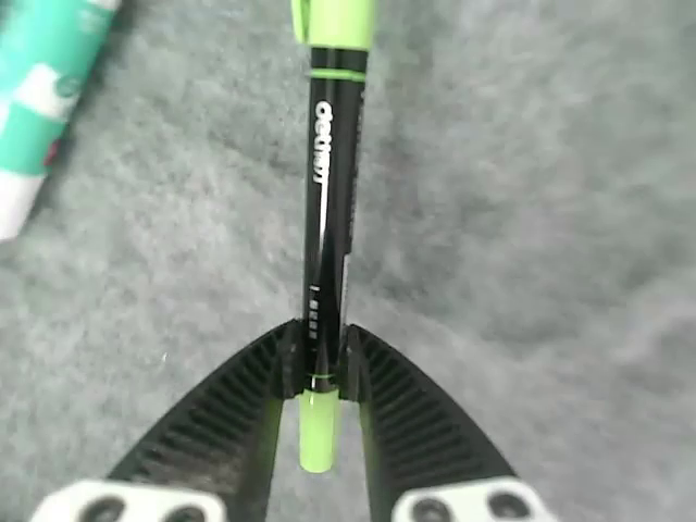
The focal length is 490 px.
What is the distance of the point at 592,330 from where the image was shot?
15.4 cm

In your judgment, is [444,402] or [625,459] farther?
[625,459]

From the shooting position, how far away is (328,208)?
10.7 centimetres

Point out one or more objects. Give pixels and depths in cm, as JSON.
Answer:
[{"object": "green-and-black marker", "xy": [326, 218], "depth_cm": 10.8}]

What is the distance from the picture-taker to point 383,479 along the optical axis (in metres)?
0.08

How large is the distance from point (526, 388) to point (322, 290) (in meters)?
0.09

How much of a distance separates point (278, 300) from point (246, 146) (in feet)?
0.15

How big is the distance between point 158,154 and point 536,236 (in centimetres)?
10.9

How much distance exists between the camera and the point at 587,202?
13.9 cm

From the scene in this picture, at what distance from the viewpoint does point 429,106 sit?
0.425 feet

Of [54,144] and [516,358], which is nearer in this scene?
[54,144]

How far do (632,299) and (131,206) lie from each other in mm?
151

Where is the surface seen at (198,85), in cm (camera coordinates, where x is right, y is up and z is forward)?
(-4.2, 4.6, 12.8)

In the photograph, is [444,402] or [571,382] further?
[571,382]

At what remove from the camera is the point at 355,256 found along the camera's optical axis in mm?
145

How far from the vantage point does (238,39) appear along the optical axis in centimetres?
12.4

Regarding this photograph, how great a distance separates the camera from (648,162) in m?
0.14

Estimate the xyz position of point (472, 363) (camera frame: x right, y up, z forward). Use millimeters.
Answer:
(37, -33, 159)
